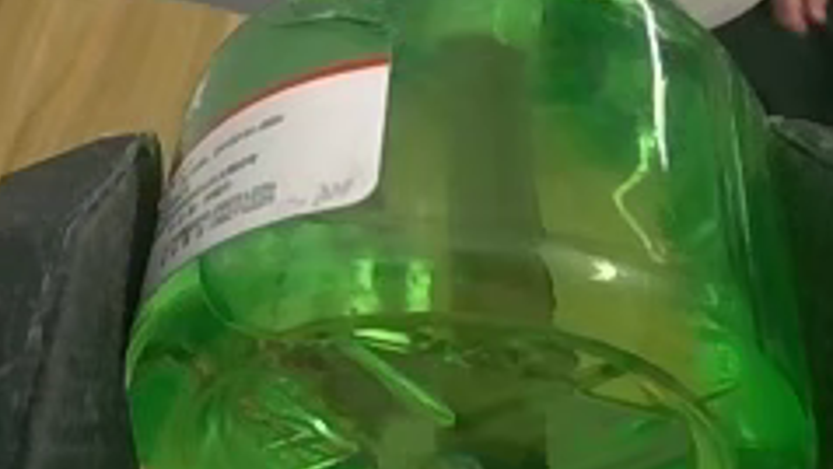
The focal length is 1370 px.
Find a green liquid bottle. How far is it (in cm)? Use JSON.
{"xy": [453, 236], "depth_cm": 7.6}
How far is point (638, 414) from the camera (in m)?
0.081
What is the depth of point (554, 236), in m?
0.077
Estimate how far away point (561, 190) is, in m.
0.080
